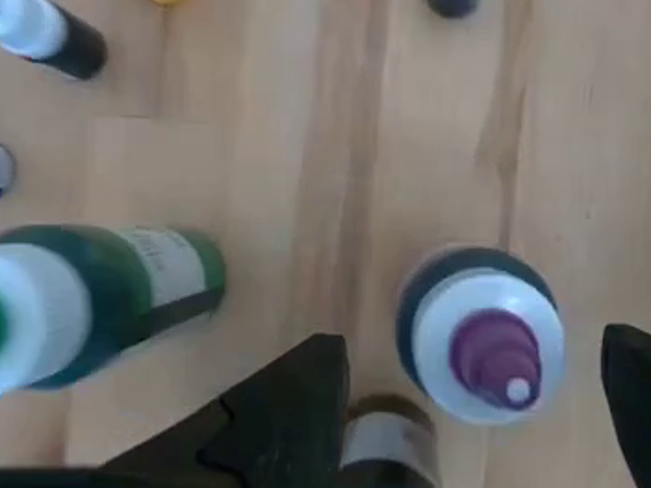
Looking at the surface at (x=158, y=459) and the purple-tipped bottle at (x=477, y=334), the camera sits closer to the surface at (x=158, y=459).
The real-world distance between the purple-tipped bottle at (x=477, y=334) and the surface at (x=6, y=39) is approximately 6 inches.
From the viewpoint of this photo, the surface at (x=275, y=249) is 8 inches away.
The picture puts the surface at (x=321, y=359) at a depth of 4 inches.
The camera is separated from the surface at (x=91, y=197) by 8 inches.
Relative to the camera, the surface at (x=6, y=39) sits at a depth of 7 inches.
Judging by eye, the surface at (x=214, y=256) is 8 inches from the camera.
